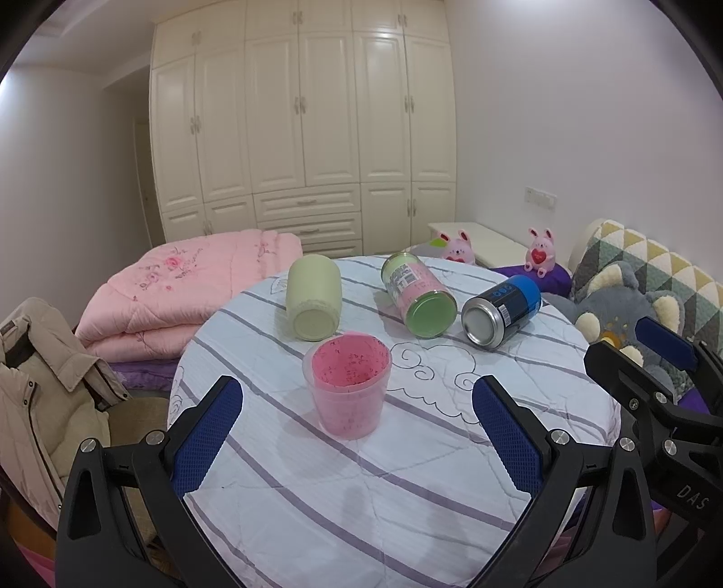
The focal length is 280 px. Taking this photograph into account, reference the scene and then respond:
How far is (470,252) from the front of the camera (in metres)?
0.737

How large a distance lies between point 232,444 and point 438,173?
222.8cm

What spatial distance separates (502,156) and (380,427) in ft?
5.802

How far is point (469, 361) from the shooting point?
0.286 m

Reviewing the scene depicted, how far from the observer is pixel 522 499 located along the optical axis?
137mm

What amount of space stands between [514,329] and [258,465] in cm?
30.1

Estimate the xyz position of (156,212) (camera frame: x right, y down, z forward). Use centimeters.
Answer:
(-247.4, -105.5, 268.4)

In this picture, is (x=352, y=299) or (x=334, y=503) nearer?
(x=334, y=503)

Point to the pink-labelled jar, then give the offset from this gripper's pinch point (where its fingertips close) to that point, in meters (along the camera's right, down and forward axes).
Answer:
(418, 294), offset (0.071, -0.039, 0.178)

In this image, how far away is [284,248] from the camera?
1393 millimetres

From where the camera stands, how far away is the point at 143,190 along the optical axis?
2525mm

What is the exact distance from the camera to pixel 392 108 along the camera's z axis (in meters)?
1.694

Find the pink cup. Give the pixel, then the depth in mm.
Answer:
(348, 389), 180 mm

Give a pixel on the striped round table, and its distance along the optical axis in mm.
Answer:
(316,520), 144 mm

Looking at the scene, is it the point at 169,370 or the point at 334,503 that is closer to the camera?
the point at 334,503

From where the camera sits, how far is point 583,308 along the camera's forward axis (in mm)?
637

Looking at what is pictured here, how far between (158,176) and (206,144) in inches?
18.43

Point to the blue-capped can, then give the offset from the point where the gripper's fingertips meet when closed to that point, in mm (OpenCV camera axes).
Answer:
(502, 312), offset (160, -19, 144)

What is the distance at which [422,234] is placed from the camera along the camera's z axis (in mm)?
2197

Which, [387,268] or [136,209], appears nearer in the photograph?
[387,268]

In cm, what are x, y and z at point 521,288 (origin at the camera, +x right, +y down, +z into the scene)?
(20.7, -1.2, 30.5)

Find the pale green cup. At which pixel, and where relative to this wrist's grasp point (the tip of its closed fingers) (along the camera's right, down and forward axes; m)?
[313,297], offset (-0.048, -0.035, 0.187)
